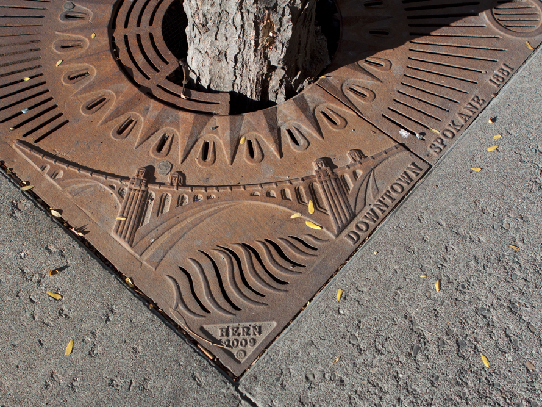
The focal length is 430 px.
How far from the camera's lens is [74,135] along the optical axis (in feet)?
7.99

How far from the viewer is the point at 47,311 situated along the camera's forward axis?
6.66 feet

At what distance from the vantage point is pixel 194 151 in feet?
7.90

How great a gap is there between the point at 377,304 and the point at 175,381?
3.24 ft

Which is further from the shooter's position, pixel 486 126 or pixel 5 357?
pixel 486 126

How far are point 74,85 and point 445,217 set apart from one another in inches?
89.2

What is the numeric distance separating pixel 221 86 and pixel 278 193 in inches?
33.0

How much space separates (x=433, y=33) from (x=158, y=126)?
1.89 meters

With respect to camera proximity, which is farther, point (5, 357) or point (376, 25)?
point (376, 25)

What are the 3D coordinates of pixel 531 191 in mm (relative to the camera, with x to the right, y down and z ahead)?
(1445, -67, 2363)

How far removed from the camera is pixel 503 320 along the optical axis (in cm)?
203

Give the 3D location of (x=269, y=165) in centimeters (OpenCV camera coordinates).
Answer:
(-1, -21, 236)

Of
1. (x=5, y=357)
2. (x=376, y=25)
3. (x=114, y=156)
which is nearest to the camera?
(x=5, y=357)

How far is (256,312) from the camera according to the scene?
2016 mm

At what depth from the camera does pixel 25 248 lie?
2182 millimetres

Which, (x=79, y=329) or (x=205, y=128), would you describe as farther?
(x=205, y=128)

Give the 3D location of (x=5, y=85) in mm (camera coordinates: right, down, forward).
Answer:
(-1578, -704, 2616)

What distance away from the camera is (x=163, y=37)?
2.84 meters

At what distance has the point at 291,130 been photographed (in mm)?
2484

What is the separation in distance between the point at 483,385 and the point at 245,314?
110cm

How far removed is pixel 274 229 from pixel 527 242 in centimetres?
132

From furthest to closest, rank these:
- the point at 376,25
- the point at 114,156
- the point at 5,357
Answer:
the point at 376,25 > the point at 114,156 > the point at 5,357

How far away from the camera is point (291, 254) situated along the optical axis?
214 cm
